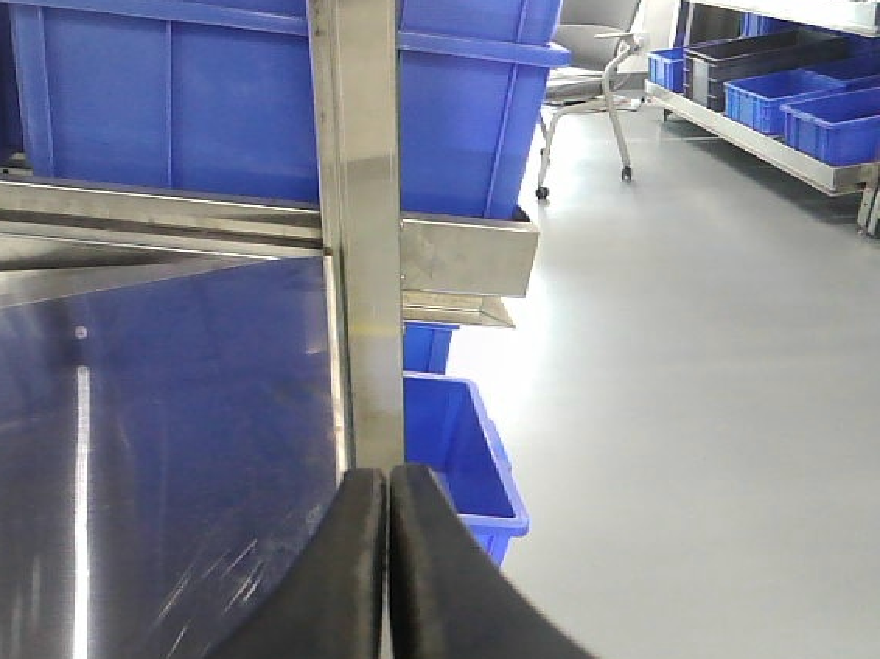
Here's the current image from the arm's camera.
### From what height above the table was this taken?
0.231 m

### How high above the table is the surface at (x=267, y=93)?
0.115 m

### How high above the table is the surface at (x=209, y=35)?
0.162 m

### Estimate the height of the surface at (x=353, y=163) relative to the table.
0.079 m

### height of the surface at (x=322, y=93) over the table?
0.130 m

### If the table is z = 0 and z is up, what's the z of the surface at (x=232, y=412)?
0.000 m

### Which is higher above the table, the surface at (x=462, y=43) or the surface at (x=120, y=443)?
the surface at (x=462, y=43)

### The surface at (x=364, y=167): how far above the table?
0.075 m

